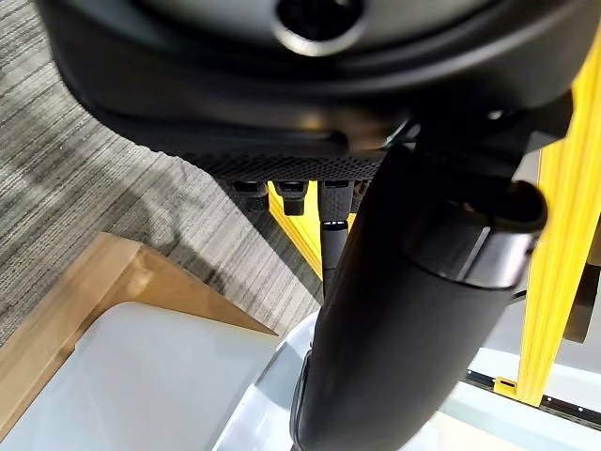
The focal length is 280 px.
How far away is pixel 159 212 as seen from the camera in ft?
1.86

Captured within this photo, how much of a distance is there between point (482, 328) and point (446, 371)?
16mm

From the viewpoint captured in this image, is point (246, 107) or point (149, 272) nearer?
point (246, 107)

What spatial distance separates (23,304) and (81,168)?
0.23 m

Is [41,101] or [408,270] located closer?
[408,270]

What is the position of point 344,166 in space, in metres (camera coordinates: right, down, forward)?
(0.009, -0.021, 0.083)

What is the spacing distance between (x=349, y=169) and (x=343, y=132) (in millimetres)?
29

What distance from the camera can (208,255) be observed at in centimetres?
63.7

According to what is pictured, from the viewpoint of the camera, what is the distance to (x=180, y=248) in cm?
59.6

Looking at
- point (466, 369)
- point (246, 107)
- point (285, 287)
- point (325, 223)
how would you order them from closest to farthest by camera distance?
point (246, 107) < point (466, 369) < point (325, 223) < point (285, 287)

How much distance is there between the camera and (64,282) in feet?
1.53

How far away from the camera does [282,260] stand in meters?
0.78

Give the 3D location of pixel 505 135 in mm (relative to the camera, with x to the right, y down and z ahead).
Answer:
(35, -19, 53)

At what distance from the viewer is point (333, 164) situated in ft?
0.27

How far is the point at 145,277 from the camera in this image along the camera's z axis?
1.306 feet

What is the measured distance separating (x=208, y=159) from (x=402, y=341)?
0.240 ft

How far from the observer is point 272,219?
74.3 cm

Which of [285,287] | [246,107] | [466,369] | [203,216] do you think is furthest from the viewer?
[285,287]

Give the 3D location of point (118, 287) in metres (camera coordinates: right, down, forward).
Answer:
(-0.263, 0.065, 0.388)

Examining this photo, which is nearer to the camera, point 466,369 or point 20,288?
point 466,369

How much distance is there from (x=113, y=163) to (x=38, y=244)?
173mm

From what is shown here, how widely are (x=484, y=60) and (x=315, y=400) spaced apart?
0.10 metres

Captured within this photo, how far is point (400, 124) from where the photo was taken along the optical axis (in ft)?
0.18
